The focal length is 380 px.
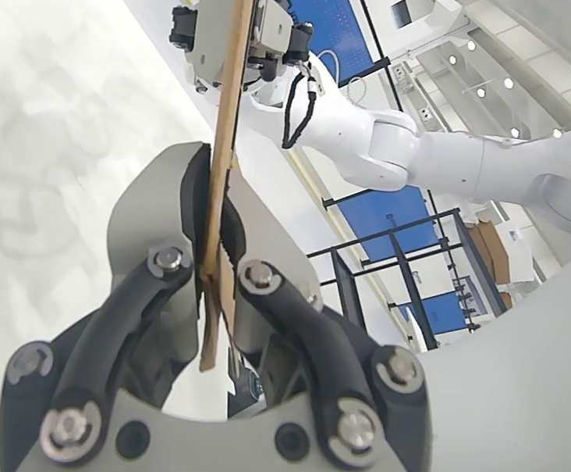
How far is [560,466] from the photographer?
0.408 m

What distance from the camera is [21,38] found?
0.934 ft

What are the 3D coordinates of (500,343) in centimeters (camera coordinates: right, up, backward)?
(24.6, -12.1, -49.3)

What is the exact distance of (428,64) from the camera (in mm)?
5572

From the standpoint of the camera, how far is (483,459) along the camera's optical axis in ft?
1.524

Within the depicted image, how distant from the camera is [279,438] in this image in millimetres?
66

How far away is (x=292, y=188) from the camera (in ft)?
11.121

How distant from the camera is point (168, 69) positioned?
0.569 meters

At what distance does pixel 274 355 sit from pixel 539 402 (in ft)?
1.470

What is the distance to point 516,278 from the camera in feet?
6.432

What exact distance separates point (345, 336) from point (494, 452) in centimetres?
47.3

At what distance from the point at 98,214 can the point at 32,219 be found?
0.077 m

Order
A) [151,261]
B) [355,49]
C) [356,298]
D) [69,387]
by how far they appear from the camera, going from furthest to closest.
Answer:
[355,49] > [356,298] > [151,261] > [69,387]

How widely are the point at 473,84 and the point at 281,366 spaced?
628.3cm

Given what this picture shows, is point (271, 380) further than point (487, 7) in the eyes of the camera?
No

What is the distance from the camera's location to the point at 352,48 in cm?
291.1

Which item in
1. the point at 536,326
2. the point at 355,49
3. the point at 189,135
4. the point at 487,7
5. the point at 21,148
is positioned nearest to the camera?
the point at 21,148

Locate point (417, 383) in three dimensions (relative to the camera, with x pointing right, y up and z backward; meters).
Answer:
(0.024, -0.027, -0.078)

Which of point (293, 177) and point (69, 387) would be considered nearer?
point (69, 387)

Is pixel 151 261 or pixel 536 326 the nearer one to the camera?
pixel 151 261

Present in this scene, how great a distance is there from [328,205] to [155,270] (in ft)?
13.032

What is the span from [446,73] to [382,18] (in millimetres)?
1226

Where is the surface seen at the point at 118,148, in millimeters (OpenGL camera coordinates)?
(-187, 96, -391)
